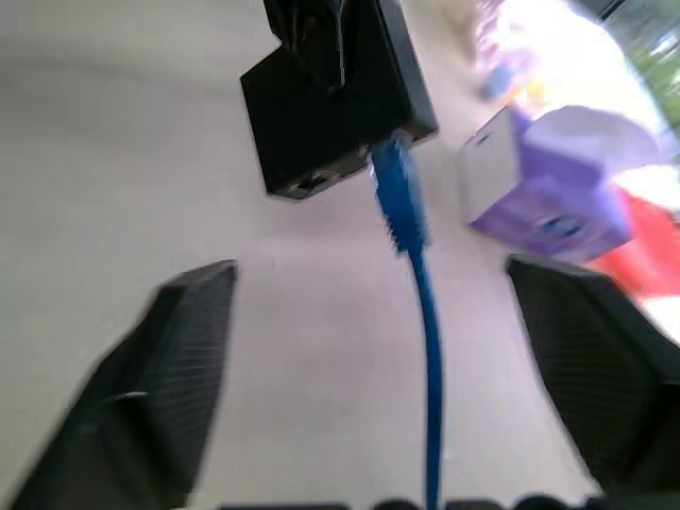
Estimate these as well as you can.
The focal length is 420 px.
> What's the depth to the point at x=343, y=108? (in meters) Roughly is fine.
About 0.14 m from the camera.
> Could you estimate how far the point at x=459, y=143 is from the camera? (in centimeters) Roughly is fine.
Depth: 43 cm.
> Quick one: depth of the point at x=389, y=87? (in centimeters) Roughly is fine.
Roughly 13 cm from the viewpoint.
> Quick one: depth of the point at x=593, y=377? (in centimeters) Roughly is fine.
I'd say 7 cm.
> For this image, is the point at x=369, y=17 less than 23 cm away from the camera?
Yes.
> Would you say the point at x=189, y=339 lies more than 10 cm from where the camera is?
No.
